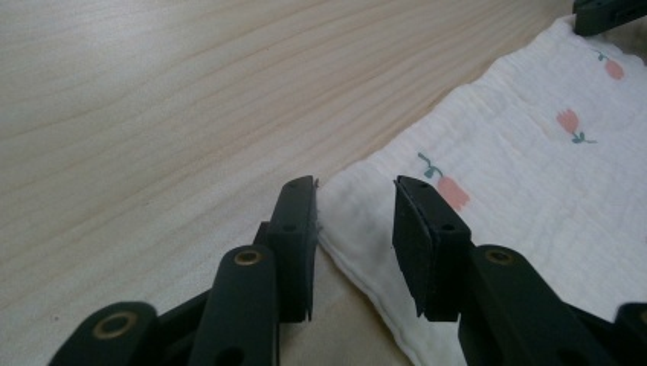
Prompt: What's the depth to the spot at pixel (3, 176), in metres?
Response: 0.10

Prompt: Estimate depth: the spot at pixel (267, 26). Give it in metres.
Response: 0.16

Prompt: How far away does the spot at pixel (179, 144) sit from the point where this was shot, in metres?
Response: 0.12

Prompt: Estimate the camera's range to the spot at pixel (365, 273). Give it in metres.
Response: 0.09

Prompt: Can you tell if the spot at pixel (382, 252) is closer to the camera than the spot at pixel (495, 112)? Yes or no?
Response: yes

